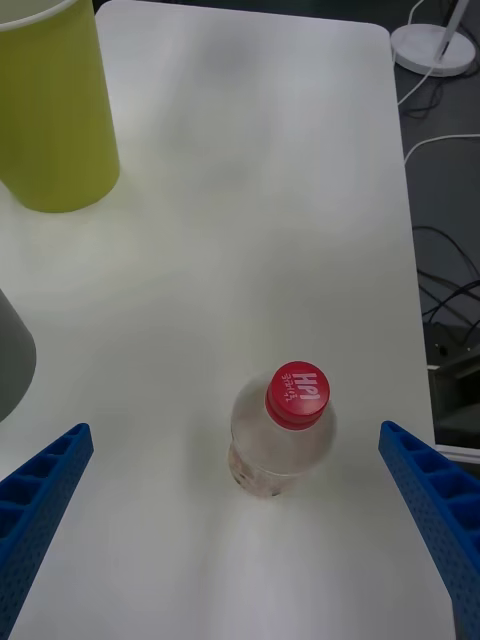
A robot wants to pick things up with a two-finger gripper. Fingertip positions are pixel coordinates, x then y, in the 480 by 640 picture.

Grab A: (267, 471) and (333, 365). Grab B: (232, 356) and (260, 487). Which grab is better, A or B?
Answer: A

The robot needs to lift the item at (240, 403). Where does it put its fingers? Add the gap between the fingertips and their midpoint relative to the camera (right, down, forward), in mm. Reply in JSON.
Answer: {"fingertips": [[284, 346], [322, 473]], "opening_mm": 75, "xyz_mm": [36, 47, 222]}

